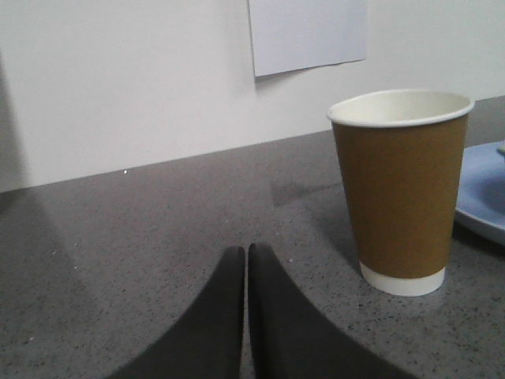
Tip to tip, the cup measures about 14.6 centimetres.
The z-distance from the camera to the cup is 23.5 centimetres.
